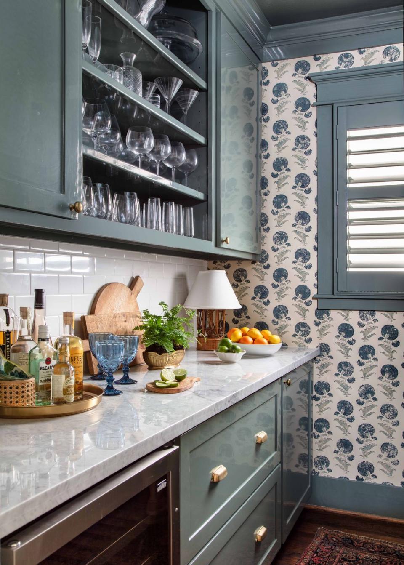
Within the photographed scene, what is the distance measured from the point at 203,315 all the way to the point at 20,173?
1846 mm

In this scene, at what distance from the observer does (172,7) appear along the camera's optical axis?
2.49 meters

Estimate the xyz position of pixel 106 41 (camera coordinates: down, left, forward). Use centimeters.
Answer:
(-91, 36, 192)

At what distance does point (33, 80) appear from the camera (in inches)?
51.8

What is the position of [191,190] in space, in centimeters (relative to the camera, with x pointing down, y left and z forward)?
(-43, 5, 236)

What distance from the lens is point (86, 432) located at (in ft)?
4.03

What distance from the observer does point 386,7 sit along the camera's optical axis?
2.92m

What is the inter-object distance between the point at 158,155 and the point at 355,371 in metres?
1.77

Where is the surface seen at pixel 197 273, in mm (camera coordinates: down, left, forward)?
(-57, 28, 3172)

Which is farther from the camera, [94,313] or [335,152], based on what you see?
[335,152]

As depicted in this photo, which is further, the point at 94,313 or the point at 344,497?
the point at 344,497

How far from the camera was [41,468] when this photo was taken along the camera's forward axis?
988mm

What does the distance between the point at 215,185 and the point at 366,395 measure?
154 centimetres

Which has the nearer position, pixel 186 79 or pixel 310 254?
pixel 186 79

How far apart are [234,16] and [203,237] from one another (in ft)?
4.05

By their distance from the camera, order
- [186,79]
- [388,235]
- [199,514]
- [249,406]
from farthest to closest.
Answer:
1. [388,235]
2. [186,79]
3. [249,406]
4. [199,514]

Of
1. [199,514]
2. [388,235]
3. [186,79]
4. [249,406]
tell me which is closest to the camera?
[199,514]

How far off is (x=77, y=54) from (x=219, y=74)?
1.21 meters

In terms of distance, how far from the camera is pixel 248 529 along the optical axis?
76.1 inches

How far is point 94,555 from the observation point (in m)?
1.02

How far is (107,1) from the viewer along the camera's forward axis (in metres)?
1.68

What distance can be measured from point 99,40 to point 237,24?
52.1 inches

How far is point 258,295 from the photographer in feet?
10.7
